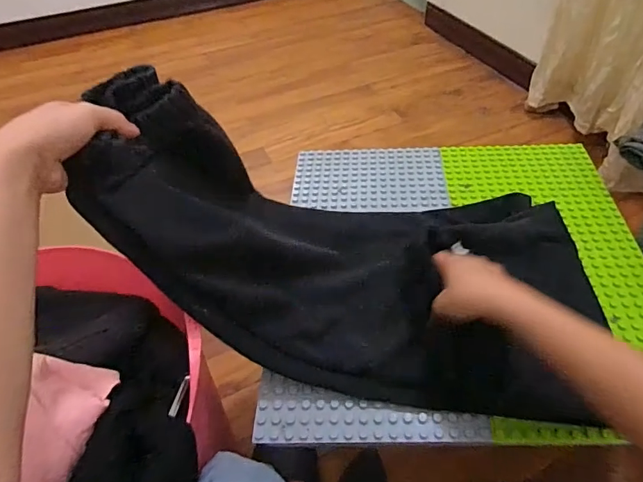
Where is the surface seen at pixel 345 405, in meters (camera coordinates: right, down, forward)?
(0.028, 0.183, 0.495)

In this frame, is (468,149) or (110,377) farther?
(468,149)

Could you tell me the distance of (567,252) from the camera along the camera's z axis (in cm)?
54.2

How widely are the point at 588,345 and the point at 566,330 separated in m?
0.019

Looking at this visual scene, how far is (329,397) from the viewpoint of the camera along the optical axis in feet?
1.653

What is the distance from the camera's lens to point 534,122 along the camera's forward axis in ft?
4.279

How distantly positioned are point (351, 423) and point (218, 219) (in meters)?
0.267

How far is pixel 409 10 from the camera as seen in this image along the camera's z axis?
74.68 inches

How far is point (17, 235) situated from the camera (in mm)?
330

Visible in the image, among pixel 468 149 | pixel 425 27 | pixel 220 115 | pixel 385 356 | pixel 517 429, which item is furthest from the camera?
pixel 425 27

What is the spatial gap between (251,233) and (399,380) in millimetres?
239

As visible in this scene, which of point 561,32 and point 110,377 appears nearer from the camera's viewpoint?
point 110,377

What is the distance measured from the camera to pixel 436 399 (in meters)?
0.485

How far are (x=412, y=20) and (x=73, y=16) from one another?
140.7cm

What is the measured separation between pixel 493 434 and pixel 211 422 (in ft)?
1.199

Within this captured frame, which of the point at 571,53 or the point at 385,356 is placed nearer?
the point at 385,356

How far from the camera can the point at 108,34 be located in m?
1.947

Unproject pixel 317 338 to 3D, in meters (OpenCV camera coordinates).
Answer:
(-0.004, 0.114, 0.519)

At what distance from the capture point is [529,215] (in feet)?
1.904

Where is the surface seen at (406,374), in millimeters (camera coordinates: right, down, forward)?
(98, 153, 502)

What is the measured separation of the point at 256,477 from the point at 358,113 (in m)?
1.155

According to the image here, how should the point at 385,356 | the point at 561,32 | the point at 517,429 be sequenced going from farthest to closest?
the point at 561,32, the point at 385,356, the point at 517,429

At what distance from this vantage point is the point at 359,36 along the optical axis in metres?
1.847
